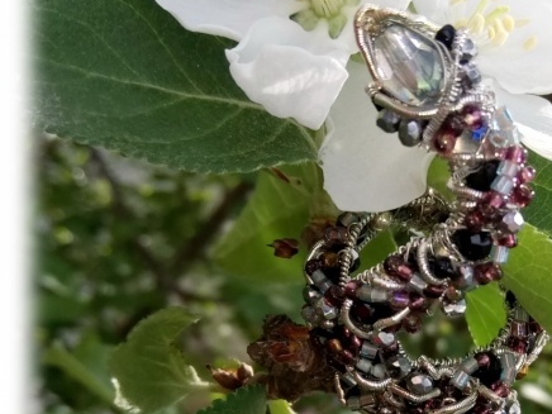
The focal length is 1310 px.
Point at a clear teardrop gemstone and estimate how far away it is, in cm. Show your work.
Position in the image: (409, 65)
Edge pixels: (384, 28), (434, 101)
Apparent size = √((434 − 384)² + (101 − 28)²) = 88 px
True size ≈ 1.2 cm
Distance from the camera = focal length × true size / apparent size = 1310 × 1.2 / 88 = 17.9 cm
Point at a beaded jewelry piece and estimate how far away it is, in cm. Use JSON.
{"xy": [424, 271], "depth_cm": 19.1}
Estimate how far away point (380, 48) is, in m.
0.184
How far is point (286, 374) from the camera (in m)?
0.203
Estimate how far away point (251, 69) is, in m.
0.174
